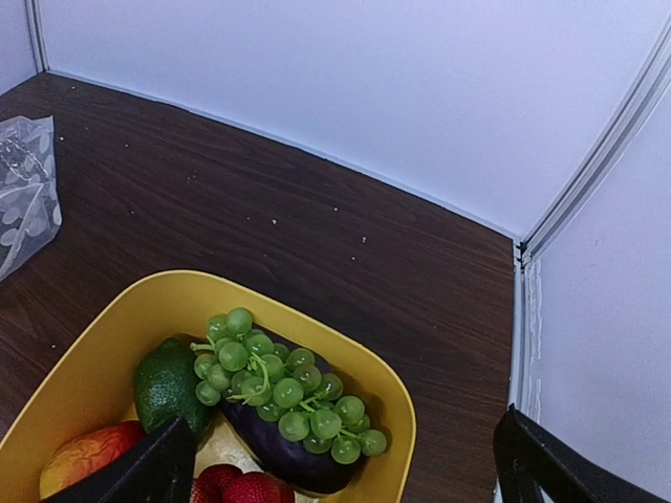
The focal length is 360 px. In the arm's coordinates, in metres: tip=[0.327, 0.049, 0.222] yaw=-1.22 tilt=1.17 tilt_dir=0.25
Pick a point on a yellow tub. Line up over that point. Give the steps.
Yellow tub: pixel (85, 395)
Spot straight below the gripper: (294, 483)
Offset right in the image ≈ -0.152 m
Offset up in the image ≈ 0.031 m
Image right, in the arm's axes = (cos(yaw), sin(yaw)) = (cos(-1.22), sin(-1.22)) = (0.344, -0.939)
Image up, in the arm's axes = (-sin(yaw), cos(yaw)) = (0.939, 0.344)
Move = offset right * image right + offset up * image up = -0.152 * (0.344, -0.939) + 0.031 * (0.939, 0.344) = (-0.023, 0.153) m
New position = tip + move = (0.327, 0.049) + (-0.023, 0.153) = (0.304, 0.202) m
Length of the move = sqrt((-0.023)^2 + 0.153^2) = 0.155 m
Lined up already (within 0.02 m)? 0.155 >= 0.02, so no
